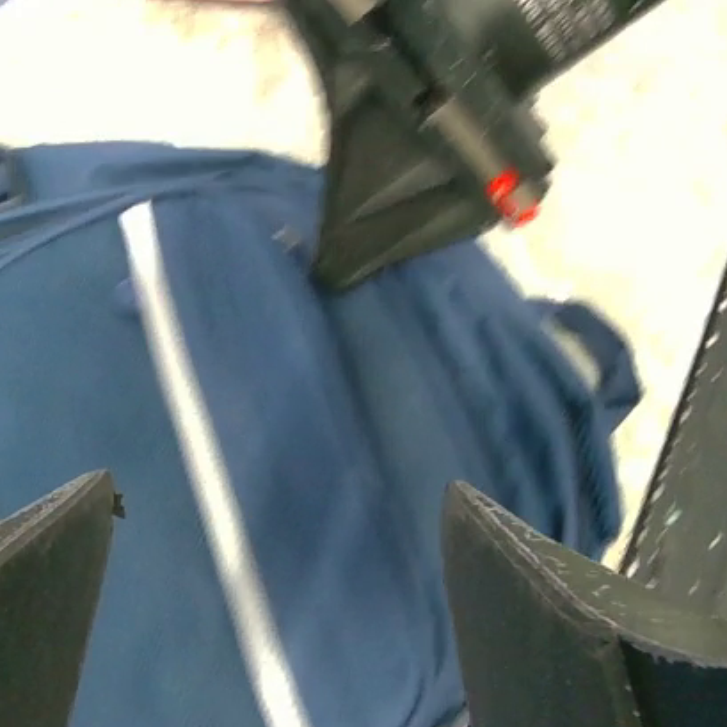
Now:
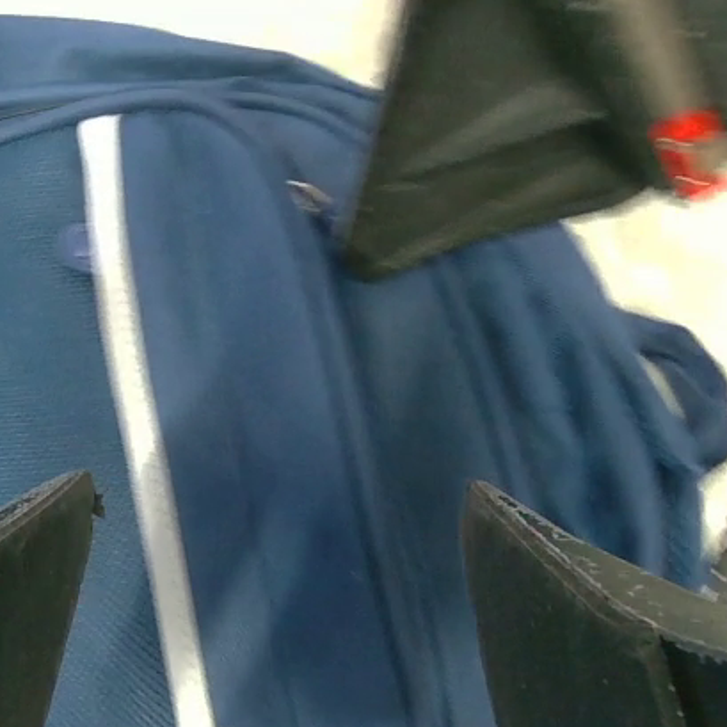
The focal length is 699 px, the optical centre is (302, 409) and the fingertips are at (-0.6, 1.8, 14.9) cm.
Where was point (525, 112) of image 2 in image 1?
[412, 178]
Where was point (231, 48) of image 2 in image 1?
[213, 151]
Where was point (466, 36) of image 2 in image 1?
[369, 136]
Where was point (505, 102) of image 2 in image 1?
[400, 172]
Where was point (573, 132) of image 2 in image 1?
[443, 189]
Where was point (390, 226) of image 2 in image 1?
[346, 256]
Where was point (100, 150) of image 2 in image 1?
[136, 228]
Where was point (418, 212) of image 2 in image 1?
[363, 245]
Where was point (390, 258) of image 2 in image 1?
[349, 277]
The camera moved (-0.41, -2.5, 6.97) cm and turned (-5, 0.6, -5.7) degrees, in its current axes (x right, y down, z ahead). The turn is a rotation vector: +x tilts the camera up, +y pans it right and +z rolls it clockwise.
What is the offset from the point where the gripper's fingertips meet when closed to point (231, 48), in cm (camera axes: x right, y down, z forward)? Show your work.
In image 1: (213, 151)
Lens distortion: small, but the parallax is too slight for a reliable depth
Depth by eye ≈ 21.8 cm
Right of the camera = (x − centre x) × depth ÷ focal length = (231 − 302) × 21.8 ÷ 699 = -2.2 cm
Down from the camera = (y − centre y) × depth ÷ focal length = (48 − 409) × 21.8 ÷ 699 = -11.3 cm
Offset = (right, down, depth) − fingertips = (-2.2, -11.3, 21.8) − (-0.6, 1.8, 14.9) = (-1.6, -13.1, 6.9) cm
Between the fingers? no
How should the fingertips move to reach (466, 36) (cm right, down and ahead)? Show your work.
In image 1: (369, 136)
Lens distortion: small
Without the rotation = (369, 136) rotated by (5, -0.6, 5.7) degrees = (395, 72)
Parallax in x = 395 − 466 = -71 px
Pixels from centre = 395 − 302 = 93 px
Depth = (focal length × move right − pixels from centre × move ahead) ÷ parallax = (699 × (-0.41) − 93 × 6.97) ÷ (-71) = (-286.59 − 648.21) ÷ (-71) = -934.8 ÷ (-71) = 13.2 cm
Right of the camera = (x − centre x) × depth ÷ focal length = (466 − 302) × 13.2 ÷ 699 = 3.1 cm
Down from the camera = (y − centre y) × depth ÷ focal length = (36 − 409) × 13.2 ÷ 699 = -7.0 cm
Offset = (right, down, depth) − fingertips = (3.1, -7.0, 13.2) − (-0.6, 1.8, 14.9) = (3.7, -8.8, -1.7) cm
Between the fingers? no
